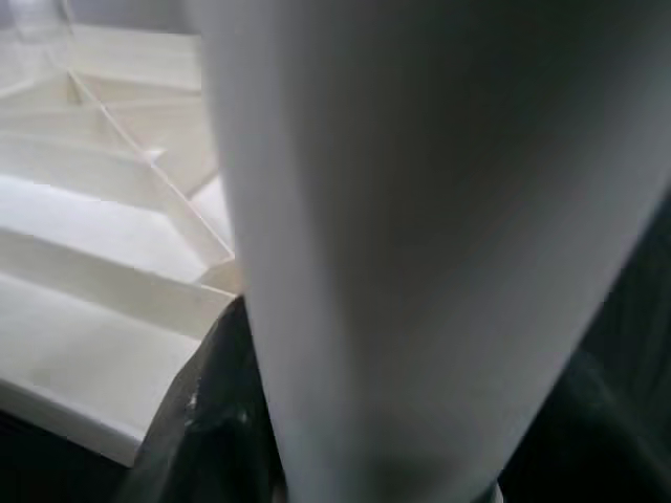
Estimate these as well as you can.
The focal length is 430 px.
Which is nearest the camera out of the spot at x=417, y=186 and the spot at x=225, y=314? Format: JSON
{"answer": "spot at x=417, y=186"}
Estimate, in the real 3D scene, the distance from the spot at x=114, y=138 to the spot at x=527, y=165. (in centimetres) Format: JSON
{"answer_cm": 29}
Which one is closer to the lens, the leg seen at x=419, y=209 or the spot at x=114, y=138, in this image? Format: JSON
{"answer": "leg seen at x=419, y=209"}
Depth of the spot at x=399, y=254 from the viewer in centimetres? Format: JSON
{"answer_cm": 5}
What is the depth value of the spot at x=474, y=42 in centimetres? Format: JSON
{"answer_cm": 4}
